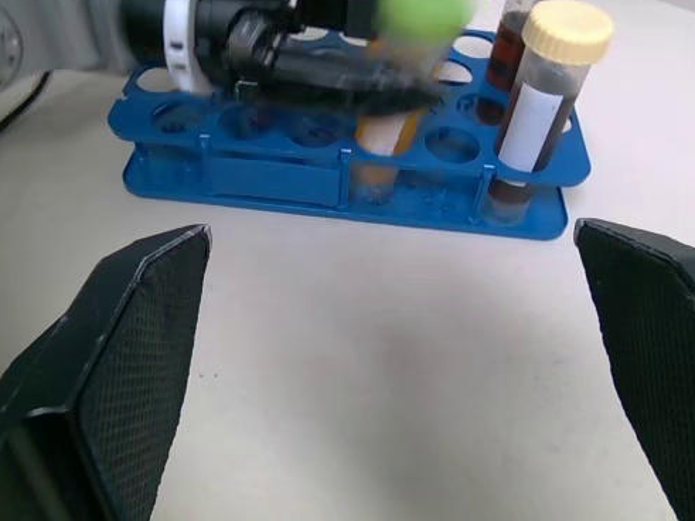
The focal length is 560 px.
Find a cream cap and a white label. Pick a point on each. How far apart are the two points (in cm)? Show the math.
Cream cap: at (569, 31), depth ≈ 21.5 cm
White label: at (535, 112), depth ≈ 24.0 cm
Difference across the image ≈ 2.8 cm
Depth difference = 24.0 - 21.5 = 2.5 cm
Distance = √(difference across the image² + depth difference²) = √(2.8² + 2.5²) = 3.8 cm
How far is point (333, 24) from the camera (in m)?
0.27
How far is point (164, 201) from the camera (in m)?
0.30
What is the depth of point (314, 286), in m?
0.27
